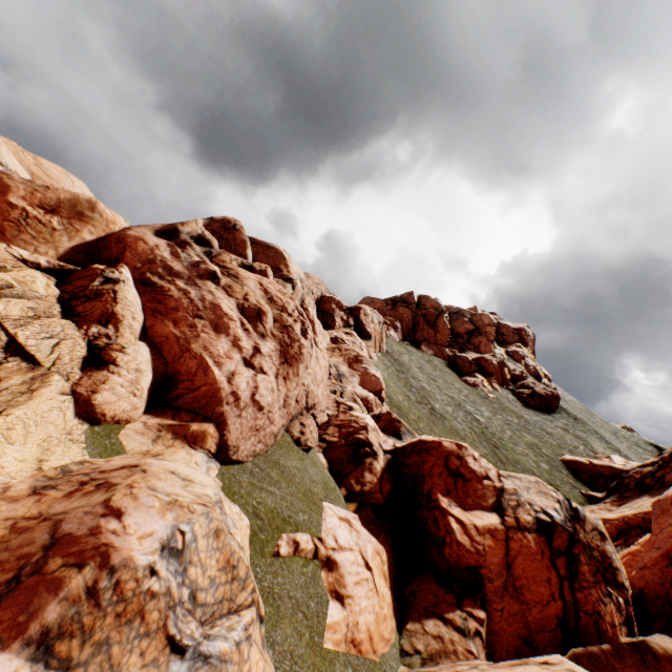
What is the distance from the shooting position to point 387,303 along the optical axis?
6725 centimetres

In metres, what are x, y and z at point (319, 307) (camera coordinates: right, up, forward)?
(-2.01, 3.57, 41.56)

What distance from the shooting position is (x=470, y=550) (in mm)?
11086

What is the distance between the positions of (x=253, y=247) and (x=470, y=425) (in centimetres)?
3329

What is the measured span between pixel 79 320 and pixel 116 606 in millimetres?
7771

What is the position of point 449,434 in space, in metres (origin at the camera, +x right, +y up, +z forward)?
(11.90, -10.25, 35.09)

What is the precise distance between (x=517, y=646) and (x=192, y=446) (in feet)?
38.2

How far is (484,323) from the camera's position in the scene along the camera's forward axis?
73.4 metres

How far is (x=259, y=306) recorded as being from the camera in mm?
12680

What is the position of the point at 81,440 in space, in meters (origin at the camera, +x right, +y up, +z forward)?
(-5.44, -2.23, 7.18)

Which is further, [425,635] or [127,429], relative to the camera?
[425,635]

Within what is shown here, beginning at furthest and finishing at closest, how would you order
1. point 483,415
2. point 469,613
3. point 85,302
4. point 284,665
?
1. point 483,415
2. point 469,613
3. point 85,302
4. point 284,665

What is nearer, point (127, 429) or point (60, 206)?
point (127, 429)

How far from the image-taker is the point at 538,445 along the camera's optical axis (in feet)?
139

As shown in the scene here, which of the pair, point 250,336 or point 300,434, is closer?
point 250,336

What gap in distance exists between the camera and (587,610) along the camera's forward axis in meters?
11.3

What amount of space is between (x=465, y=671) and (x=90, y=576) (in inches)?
352

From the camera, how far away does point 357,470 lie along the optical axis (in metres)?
13.3

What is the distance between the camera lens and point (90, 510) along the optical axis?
14.8 ft

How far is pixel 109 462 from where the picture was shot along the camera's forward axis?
6996mm

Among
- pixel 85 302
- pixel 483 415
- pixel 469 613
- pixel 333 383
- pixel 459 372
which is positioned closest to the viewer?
pixel 85 302

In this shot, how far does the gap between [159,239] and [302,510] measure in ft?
34.4

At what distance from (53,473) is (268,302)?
872 centimetres
